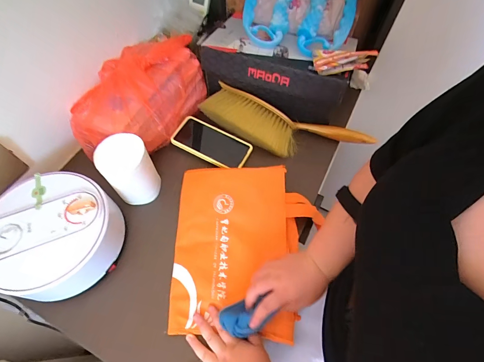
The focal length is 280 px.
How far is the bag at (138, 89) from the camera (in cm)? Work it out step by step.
Edges: (70, 120), (205, 81)
True size parallel to the image plane ≈ 29.6 cm
Size in the image = √((205 - 70)² + (120 - 81)²) = 141 px
Distance from the camera = focal length · true size / size in the image = 280 · 29.6 / 141 = 58.8 cm
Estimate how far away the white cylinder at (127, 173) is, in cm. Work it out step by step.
Edges: (110, 135), (143, 204)
True size parallel to the image plane ≈ 14.4 cm
Size in the image = √((143 - 110)² + (204 - 135)²) = 76 px
Distance from the camera = focal length · true size / size in the image = 280 · 14.4 / 76 = 53.1 cm
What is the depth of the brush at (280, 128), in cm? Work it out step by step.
Edges: (219, 83), (376, 141)
True size parallel to the image plane ≈ 37.1 cm
Size in the image = √((376 - 219)² + (141 - 83)²) = 167 px
Distance from the camera = focal length · true size / size in the image = 280 · 37.1 / 167 = 62.2 cm
